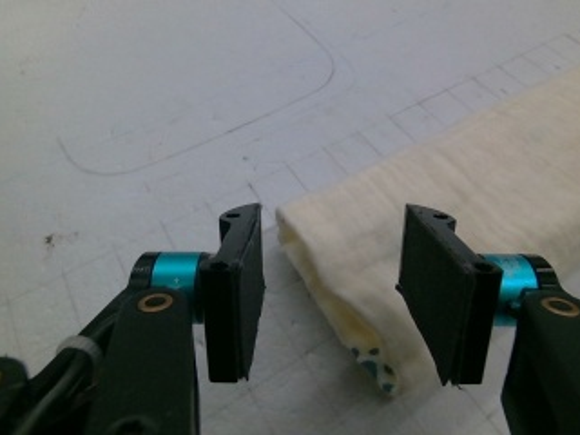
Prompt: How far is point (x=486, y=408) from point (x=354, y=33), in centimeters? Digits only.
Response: 20.2

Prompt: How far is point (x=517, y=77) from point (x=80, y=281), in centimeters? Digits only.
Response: 23.4

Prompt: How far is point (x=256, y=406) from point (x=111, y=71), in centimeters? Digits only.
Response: 18.2

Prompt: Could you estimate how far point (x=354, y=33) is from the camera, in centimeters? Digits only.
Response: 23.0

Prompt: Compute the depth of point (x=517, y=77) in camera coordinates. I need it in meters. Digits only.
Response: 0.211

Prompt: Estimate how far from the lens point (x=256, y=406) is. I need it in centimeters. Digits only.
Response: 12.3

